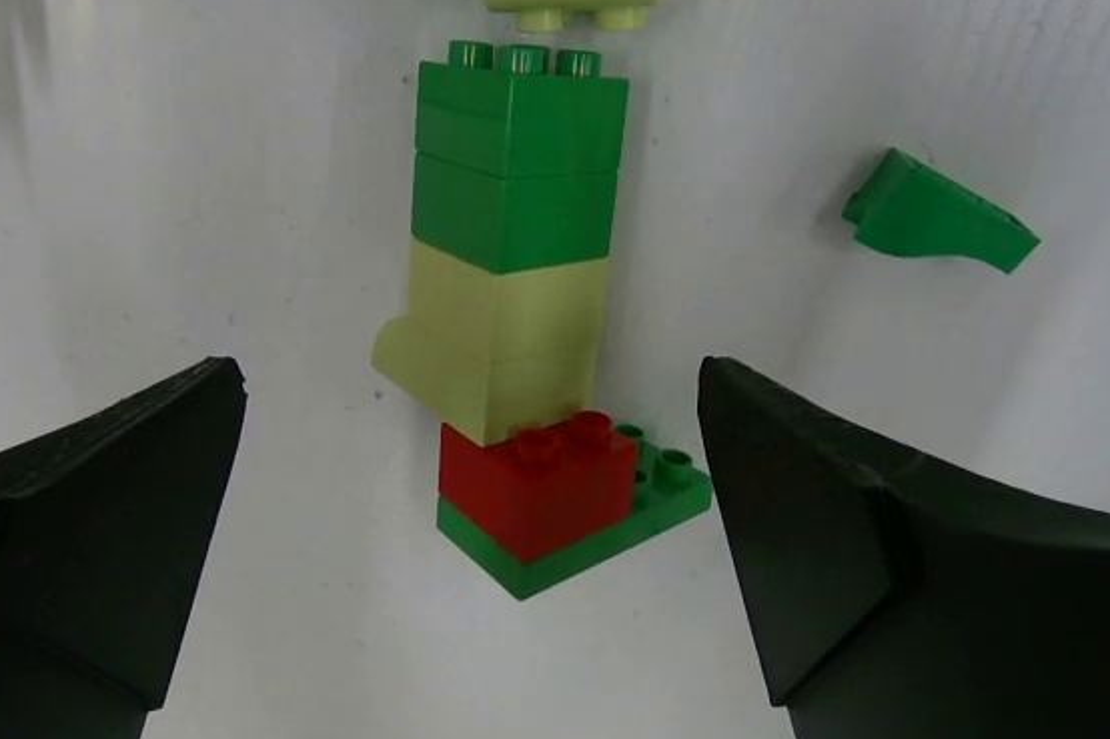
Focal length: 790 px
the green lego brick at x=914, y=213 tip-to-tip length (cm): 3.4
